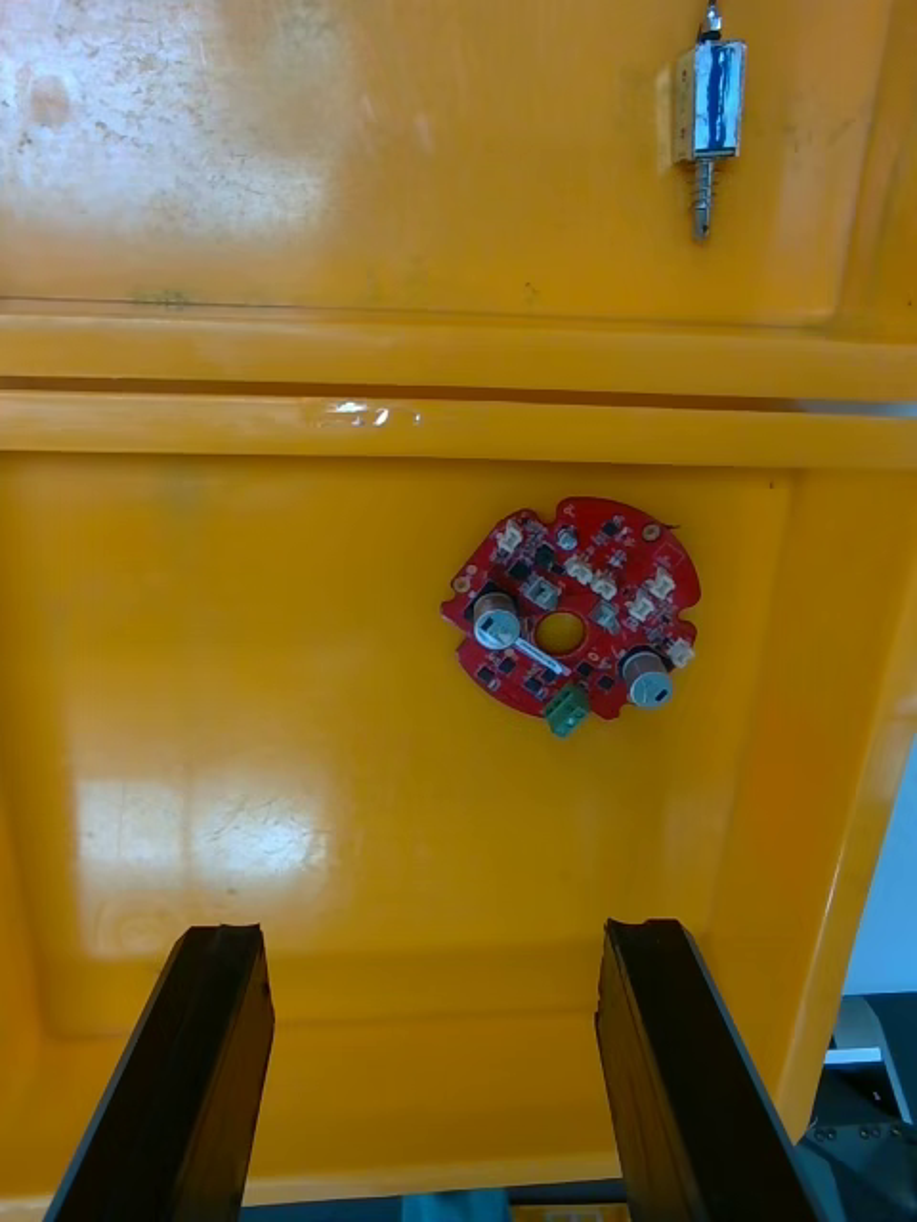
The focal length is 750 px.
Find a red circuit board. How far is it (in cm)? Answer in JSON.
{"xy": [639, 554], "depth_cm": 26.7}
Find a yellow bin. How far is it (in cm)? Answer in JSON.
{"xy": [262, 350], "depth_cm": 19.1}
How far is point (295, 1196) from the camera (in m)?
0.295
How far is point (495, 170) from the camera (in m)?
0.235
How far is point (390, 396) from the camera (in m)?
0.198
